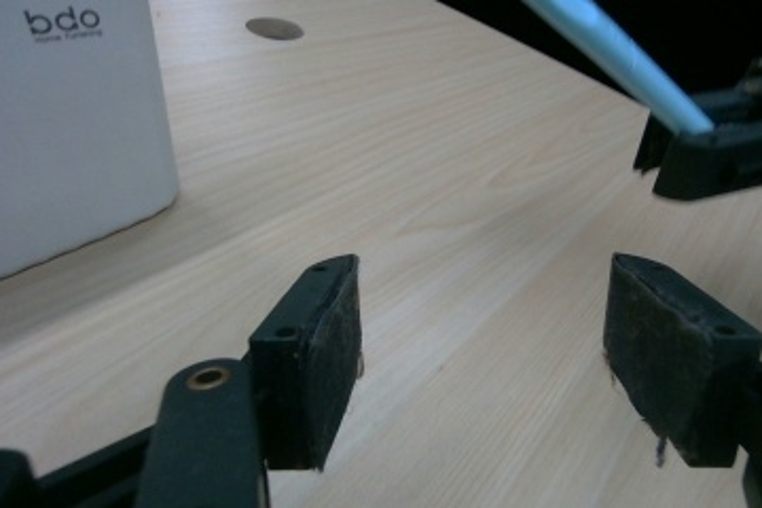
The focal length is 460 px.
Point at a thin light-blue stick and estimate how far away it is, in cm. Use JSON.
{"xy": [606, 47], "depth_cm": 12.2}
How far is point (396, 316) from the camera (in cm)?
21.5
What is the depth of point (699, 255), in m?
0.313
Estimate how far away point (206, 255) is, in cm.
21.3
